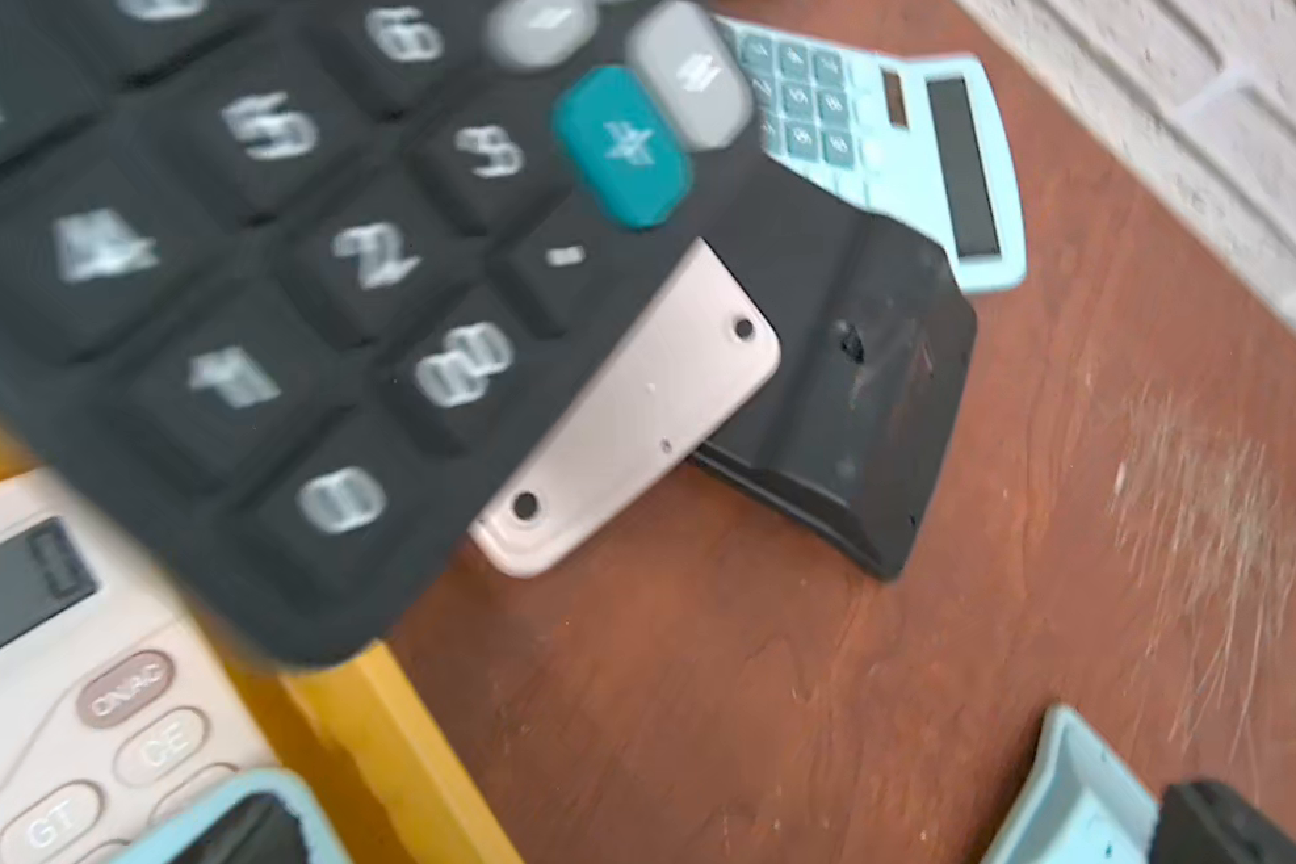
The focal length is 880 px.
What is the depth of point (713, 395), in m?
0.30
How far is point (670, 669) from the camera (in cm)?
28.5
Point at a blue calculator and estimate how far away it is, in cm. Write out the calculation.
Location: (890, 130)
Edges: (755, 25), (1021, 211)
Size in pixels = sqrt((1021 - 755)^2 + (211 - 25)^2) = 325 px
Actual size ≈ 14.9 cm
Depth = focal length * actual size / size in pixels = 880 * 14.9 / 325 = 40.3 cm
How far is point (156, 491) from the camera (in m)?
0.09
